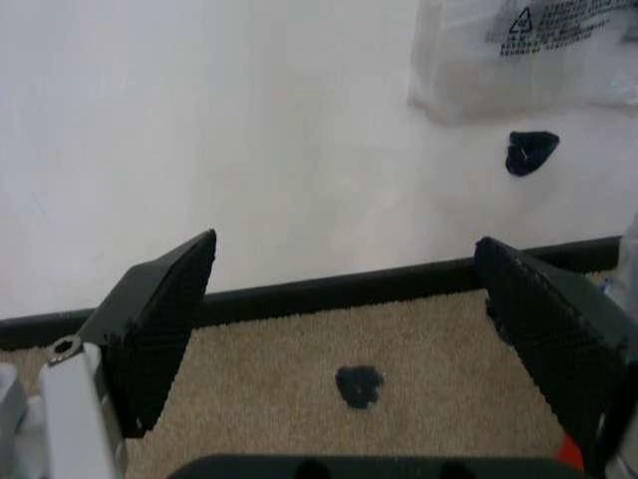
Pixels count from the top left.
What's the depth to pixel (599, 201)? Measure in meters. 0.448 m
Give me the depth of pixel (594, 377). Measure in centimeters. 7.4 cm
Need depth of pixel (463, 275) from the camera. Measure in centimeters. 49.5 cm
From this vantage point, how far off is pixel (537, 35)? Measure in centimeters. 31.5 cm
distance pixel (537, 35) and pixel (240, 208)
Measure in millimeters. 349 mm
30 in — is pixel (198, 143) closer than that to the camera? Yes
